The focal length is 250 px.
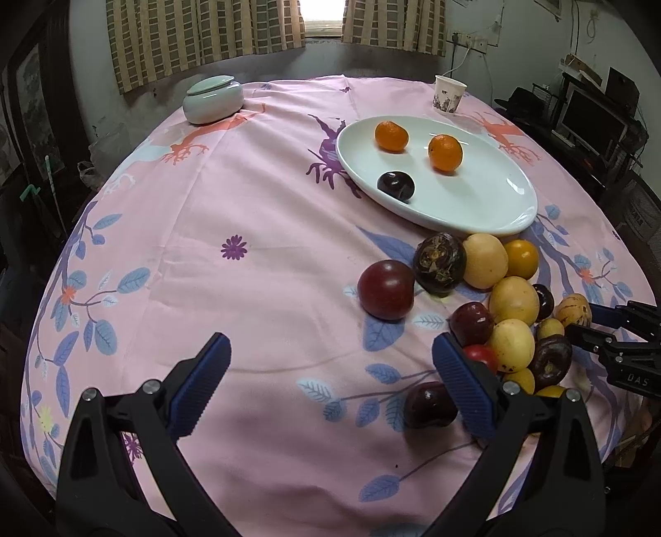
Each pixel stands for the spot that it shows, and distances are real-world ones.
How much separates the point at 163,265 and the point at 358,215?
0.192 meters

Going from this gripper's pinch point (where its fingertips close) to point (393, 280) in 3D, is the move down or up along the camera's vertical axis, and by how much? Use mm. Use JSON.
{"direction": "up", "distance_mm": 23}

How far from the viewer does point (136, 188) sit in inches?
11.03

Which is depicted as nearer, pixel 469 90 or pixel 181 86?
pixel 181 86

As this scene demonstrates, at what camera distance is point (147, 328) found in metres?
0.162

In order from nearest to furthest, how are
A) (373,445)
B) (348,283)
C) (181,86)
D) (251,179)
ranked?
(373,445) < (348,283) < (251,179) < (181,86)

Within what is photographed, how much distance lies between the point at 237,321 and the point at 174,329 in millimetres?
55

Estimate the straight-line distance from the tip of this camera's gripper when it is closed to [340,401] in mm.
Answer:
52

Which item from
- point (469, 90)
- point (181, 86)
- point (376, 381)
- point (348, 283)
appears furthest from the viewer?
point (469, 90)

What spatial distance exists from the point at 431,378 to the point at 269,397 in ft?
0.343

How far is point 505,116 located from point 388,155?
1.265 meters

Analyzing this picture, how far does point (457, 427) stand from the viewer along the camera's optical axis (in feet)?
0.397

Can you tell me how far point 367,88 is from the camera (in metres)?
0.525

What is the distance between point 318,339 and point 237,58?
4.024ft

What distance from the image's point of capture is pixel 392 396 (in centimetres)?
14.0

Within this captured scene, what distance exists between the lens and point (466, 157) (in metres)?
0.311

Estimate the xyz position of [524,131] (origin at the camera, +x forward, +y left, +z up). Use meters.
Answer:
(0.851, -0.955, 0.646)

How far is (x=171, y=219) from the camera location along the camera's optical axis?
23.9 centimetres

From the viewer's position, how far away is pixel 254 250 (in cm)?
21.3

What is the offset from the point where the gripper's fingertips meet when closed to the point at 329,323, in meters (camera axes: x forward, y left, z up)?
(0.041, 0.001, -0.008)

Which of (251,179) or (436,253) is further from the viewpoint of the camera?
(251,179)

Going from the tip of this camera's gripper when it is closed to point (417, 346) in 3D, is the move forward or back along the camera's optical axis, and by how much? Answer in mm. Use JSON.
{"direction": "forward", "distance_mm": 28}

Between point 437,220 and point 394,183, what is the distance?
0.190 feet

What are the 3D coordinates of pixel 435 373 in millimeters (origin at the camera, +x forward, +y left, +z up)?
(146, -70, -73)

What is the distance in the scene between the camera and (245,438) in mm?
121

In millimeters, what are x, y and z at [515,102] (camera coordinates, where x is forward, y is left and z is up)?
(838, -944, 813)
